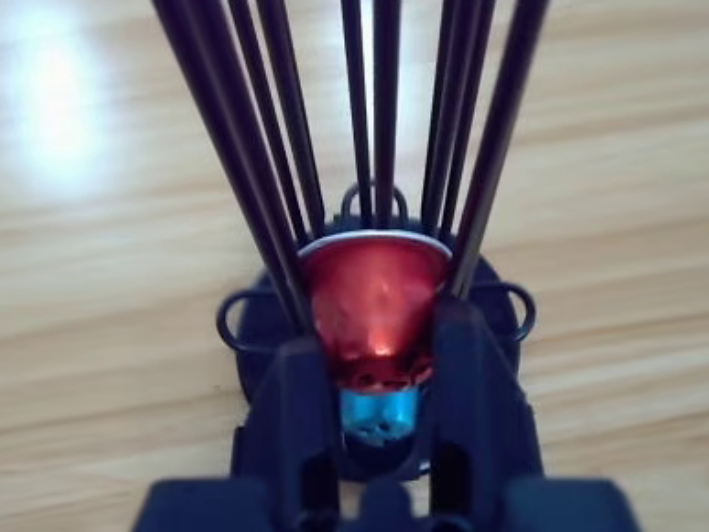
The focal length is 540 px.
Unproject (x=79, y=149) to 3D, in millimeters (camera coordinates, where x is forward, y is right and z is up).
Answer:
(272, -128, 53)

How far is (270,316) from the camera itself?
0.213 metres

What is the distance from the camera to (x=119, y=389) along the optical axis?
0.214 m

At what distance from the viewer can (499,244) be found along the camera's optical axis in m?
0.236

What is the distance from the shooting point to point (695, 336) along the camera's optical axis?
21.1cm

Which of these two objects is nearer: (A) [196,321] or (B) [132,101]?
(A) [196,321]

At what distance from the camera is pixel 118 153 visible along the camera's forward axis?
0.886 feet

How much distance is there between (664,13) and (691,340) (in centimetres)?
18.1

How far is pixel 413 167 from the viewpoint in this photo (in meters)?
0.257

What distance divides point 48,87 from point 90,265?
0.350 ft

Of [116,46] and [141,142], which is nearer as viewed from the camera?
[141,142]

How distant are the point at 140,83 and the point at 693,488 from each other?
30.3 centimetres

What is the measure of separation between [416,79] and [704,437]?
204 mm

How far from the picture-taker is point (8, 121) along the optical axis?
0.282 meters

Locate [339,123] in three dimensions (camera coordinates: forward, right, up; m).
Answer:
(0.271, -0.007, 0.066)

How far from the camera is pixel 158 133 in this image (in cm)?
27.4

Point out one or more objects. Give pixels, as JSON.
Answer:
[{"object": "red capsule", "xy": [370, 307]}, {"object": "blue capsule", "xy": [381, 417]}]

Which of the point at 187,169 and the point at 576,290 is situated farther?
the point at 187,169
